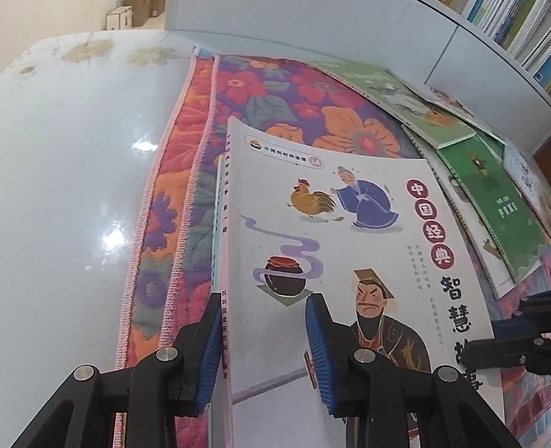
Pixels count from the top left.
Question: i need the depth for the floral cloth at (314, 105)
(a) 27.1 centimetres
(b) 54.4 centimetres
(c) 13.5 centimetres
Answer: (a) 27.1 centimetres

Question: Of point (187, 46) and point (323, 267), which has the smaller depth?
(a) point (187, 46)
(b) point (323, 267)
Answer: (b) point (323, 267)

Question: In this picture, how far from the camera is point (26, 216)?
(a) 20.4 centimetres
(b) 6.9 centimetres
(c) 14.2 centimetres
(d) 9.9 centimetres
Answer: (c) 14.2 centimetres

Question: how far away is point (281, 226) from the camera in this shot
(a) 8.9 centimetres
(b) 15.8 centimetres
(c) 49.6 centimetres
(d) 28.0 centimetres
Answer: (b) 15.8 centimetres

Question: If I'm looking through this camera, how far away is point (207, 227)?
(a) 9.1 centimetres
(b) 16.7 centimetres
(c) 30.5 centimetres
Answer: (b) 16.7 centimetres

Question: At what distance from the camera does point (397, 297) appear?
(a) 15.5 centimetres
(b) 23.0 centimetres
Answer: (a) 15.5 centimetres

Question: I'd like the distance from the camera to point (398, 78).
(a) 19.1 centimetres
(b) 90.5 centimetres
(c) 41.5 centimetres
(d) 8.8 centimetres
Answer: (c) 41.5 centimetres

Question: Can you measure point (207, 227) to the floral cloth at (314, 105)?
(a) 3.2 centimetres
(b) 18.1 centimetres
(c) 10.2 centimetres
(d) 5.7 centimetres
Answer: (b) 18.1 centimetres

